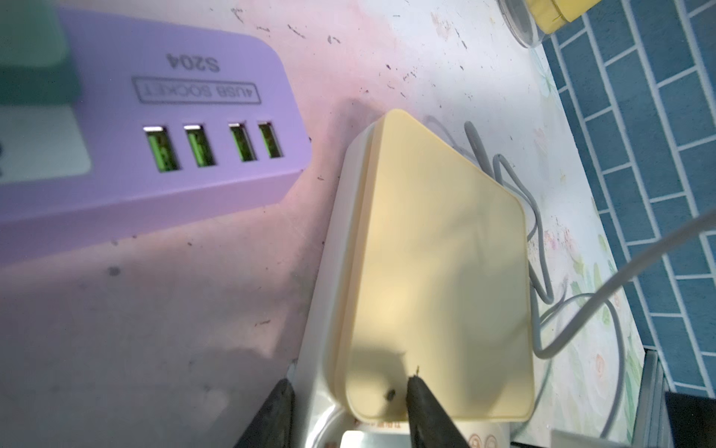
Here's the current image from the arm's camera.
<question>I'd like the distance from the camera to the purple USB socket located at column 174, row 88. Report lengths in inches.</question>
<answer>I'd say 2.9in.</answer>
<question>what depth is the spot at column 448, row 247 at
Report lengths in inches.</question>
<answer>That's 5.0in.</answer>
